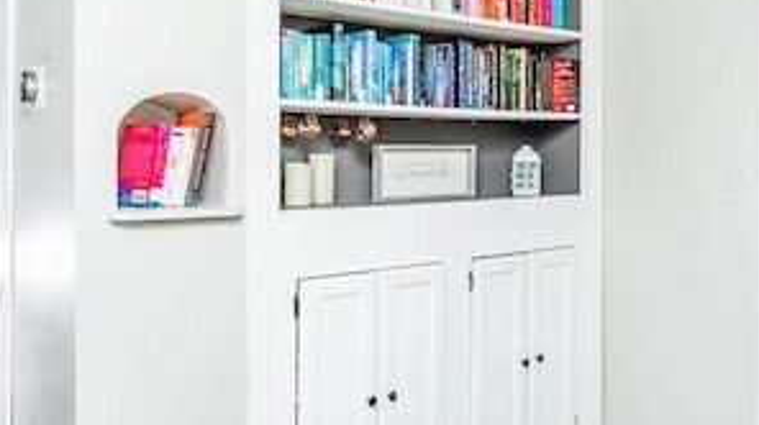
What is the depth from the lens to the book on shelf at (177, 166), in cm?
214.6
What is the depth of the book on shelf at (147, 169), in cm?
211.3
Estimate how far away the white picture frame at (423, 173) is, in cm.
279.2
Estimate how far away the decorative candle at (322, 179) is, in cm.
260.7
